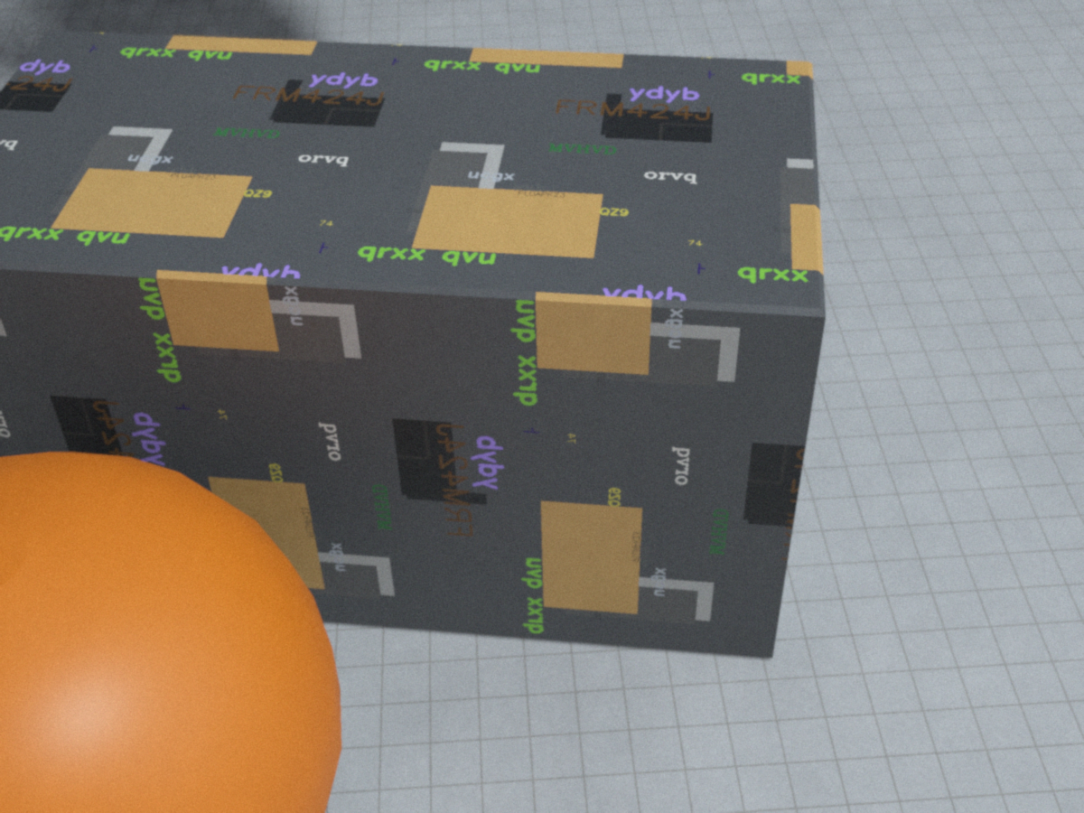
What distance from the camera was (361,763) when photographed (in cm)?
22.2

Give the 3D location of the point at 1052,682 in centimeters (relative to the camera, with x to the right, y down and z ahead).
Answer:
(8.5, 4.6, 23.1)

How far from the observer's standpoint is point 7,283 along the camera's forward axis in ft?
0.645

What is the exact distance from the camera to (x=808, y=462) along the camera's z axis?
0.269m

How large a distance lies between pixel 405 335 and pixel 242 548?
0.038 metres

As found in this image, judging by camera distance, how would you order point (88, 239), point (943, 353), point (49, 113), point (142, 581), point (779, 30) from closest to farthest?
point (142, 581)
point (88, 239)
point (49, 113)
point (943, 353)
point (779, 30)

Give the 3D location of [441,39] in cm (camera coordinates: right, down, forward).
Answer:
(-2.9, -10.5, 39.6)

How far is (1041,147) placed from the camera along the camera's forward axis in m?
0.349

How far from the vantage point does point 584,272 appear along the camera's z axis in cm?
19.1

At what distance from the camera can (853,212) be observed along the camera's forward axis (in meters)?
0.330

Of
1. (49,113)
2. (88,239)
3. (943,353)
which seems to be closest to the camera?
(88,239)

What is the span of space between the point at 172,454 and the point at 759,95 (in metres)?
0.110

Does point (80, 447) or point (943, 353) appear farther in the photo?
point (943, 353)

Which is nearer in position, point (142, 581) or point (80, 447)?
point (142, 581)

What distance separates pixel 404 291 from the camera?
7.46 inches

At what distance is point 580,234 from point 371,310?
1.24 inches

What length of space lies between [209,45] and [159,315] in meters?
0.065

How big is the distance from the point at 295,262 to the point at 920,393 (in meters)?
0.144

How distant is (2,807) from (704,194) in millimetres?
123

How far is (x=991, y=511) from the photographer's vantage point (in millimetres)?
259

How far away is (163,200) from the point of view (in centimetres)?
20.5

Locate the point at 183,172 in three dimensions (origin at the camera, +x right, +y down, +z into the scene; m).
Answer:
(-0.054, -0.035, 0.211)

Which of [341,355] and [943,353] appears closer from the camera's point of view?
[341,355]
